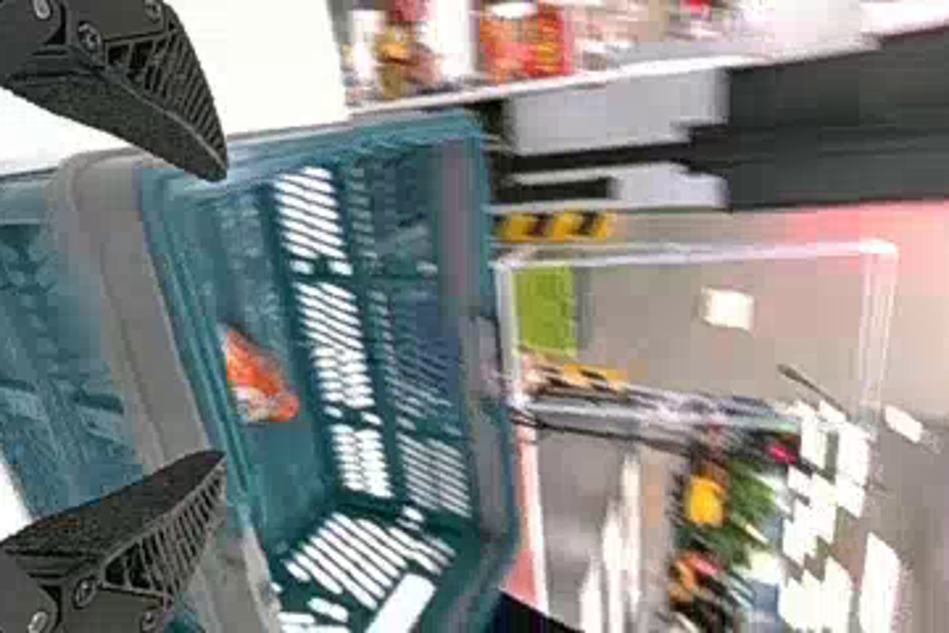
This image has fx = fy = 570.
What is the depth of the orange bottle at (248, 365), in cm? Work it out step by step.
Real span ≈ 10.5 cm
Edge pixels: (229, 327), (276, 421)
Span in the image = √((276 − 229)² + (421 − 327)²) = 105 px
Distance = focal length × real span ÷ span in the image = 570 × 10.5 ÷ 105 = 57.0 cm
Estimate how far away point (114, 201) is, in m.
0.226
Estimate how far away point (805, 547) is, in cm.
510.9
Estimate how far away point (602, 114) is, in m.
2.010
